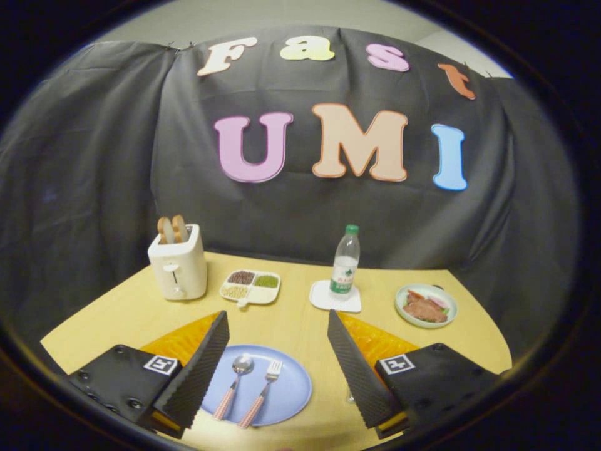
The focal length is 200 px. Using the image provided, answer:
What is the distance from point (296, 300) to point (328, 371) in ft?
0.811

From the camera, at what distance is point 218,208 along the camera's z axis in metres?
0.773

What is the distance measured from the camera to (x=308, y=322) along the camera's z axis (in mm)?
428

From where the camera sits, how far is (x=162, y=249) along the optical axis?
1.341 ft

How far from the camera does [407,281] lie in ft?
2.020

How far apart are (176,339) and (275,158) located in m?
0.701

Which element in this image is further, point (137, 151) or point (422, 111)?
point (137, 151)

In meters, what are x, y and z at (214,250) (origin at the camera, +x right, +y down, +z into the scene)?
(-0.373, 0.125, 0.831)

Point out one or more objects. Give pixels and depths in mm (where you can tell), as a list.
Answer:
- light wooden table (292, 326): 411 mm
- black cloth (85, 182)
- plate (292, 388)

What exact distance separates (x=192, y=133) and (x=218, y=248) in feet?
1.905

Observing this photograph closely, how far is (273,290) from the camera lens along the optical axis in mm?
526

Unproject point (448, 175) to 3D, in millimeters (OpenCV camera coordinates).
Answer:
(575, -227, 616)

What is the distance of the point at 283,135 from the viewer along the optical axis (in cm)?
66.1

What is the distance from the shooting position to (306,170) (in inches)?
27.20

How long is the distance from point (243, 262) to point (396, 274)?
0.554 metres

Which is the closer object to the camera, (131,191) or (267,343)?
(267,343)

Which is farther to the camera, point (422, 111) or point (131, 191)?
point (131, 191)

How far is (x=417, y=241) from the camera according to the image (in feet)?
2.323
